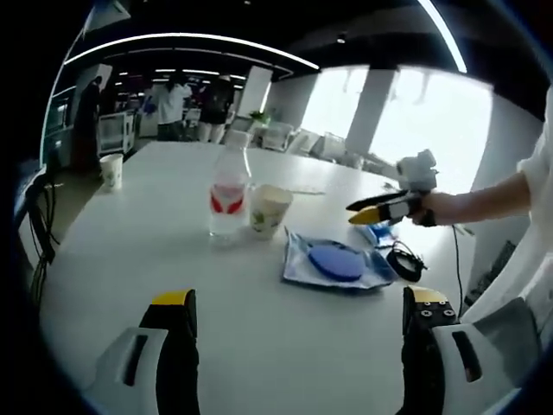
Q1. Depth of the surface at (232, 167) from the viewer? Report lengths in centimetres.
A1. About 22.5 centimetres.

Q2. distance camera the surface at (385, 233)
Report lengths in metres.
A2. About 0.471 metres.

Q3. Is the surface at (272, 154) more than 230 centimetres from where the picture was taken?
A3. No.

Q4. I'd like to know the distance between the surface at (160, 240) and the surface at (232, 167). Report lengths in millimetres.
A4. About 171 millimetres.

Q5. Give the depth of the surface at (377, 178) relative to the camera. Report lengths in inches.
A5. About 57.2 inches.

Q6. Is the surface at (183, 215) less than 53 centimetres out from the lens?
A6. Yes.

